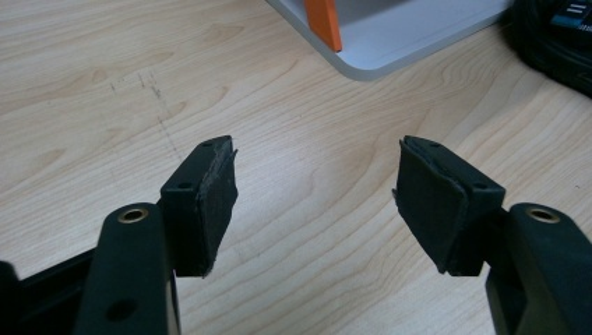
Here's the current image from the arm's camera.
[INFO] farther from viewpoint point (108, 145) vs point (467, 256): Point (108, 145).
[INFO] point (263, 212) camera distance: 18.2 cm.
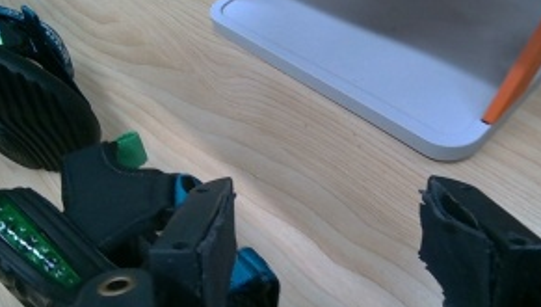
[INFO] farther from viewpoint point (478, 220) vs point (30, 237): Point (30, 237).
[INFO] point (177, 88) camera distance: 30.8 cm.
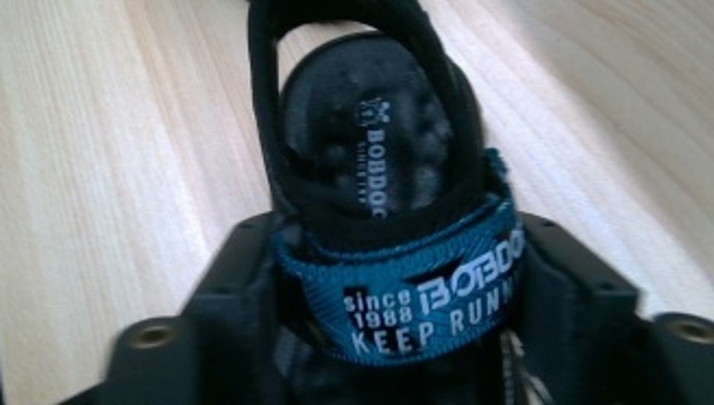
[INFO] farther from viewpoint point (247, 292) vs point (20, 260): Point (20, 260).
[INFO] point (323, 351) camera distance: 8.9 cm.
